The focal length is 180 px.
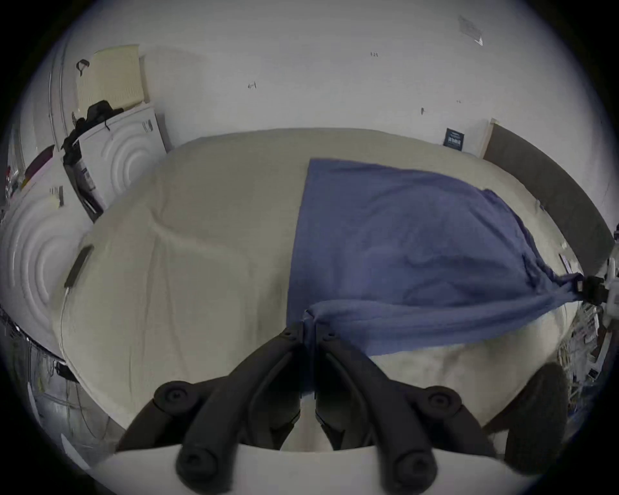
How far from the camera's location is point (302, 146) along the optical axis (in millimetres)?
554

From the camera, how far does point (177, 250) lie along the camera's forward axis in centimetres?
24.5

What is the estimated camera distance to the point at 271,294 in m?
0.203

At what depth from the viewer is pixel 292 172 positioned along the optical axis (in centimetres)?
40.5

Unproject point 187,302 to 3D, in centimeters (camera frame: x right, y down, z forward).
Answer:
(-15.4, 6.8, 19.0)

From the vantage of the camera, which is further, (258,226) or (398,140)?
(398,140)

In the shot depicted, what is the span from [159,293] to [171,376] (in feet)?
0.385

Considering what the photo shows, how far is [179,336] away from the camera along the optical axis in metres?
0.161

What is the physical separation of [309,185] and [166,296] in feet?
1.026

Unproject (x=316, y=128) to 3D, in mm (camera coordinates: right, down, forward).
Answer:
(35, -633, 832)

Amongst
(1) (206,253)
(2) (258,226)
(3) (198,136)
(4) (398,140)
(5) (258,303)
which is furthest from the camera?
(3) (198,136)

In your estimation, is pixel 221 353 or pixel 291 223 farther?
pixel 291 223

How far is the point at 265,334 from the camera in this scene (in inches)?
6.76

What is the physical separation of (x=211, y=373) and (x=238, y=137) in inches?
36.49

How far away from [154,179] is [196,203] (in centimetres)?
37.4

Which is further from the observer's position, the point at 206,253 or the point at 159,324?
the point at 206,253

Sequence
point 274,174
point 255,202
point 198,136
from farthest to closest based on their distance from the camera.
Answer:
point 198,136 → point 274,174 → point 255,202

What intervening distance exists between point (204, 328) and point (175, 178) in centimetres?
51.3

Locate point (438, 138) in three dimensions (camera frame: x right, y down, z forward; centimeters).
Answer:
(84.6, -72.4, 86.1)

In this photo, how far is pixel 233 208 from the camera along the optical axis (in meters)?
0.311

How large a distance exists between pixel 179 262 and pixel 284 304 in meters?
0.177

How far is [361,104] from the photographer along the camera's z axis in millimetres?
780

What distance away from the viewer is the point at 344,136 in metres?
0.681
